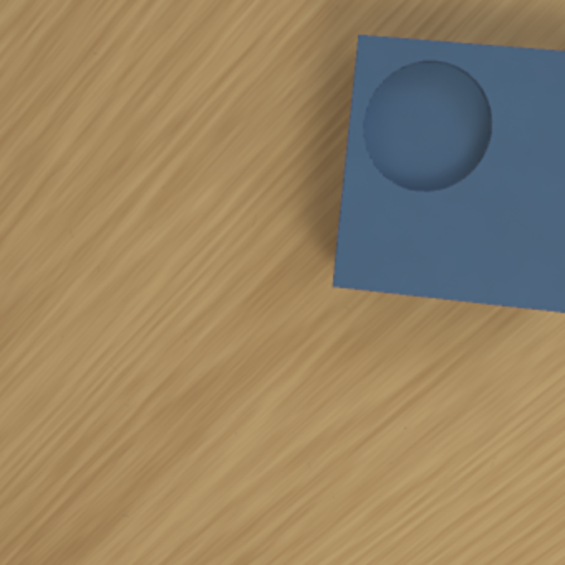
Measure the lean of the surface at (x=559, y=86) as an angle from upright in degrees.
90
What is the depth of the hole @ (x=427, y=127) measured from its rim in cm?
0.7
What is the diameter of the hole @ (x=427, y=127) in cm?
4.7
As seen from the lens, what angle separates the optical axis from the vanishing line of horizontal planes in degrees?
76
